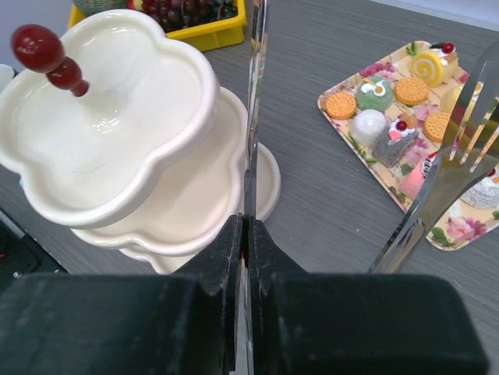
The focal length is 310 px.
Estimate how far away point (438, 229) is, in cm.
39.5
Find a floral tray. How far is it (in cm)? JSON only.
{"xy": [465, 223], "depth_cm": 39.1}
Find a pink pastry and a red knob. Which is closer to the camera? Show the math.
Pink pastry: pixel (409, 187), depth ≈ 39.2 cm
Red knob: pixel (37, 47), depth ≈ 19.0 cm
Comparison: 19.0 < 39.2
Closer to the camera: red knob
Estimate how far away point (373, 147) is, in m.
0.45
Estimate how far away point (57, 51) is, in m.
0.20
